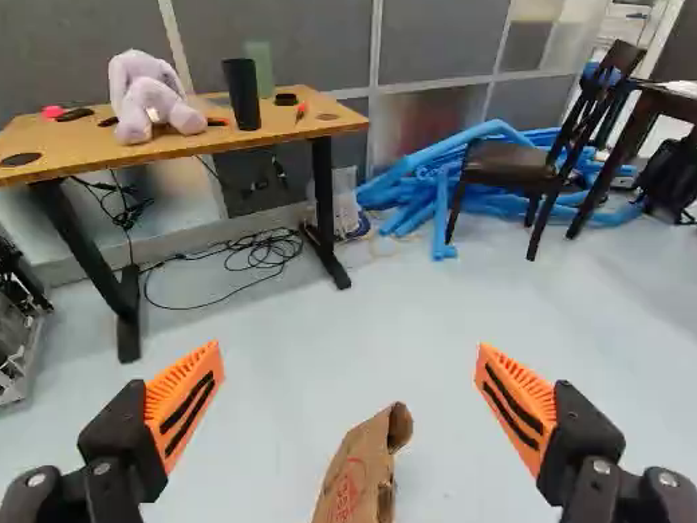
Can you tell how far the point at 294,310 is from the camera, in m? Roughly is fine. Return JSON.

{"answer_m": 1.4}

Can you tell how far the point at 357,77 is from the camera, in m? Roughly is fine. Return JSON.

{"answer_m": 1.4}

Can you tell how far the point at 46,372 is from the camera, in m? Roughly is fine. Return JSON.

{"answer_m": 1.1}

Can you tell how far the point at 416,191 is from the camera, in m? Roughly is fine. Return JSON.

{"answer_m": 2.0}

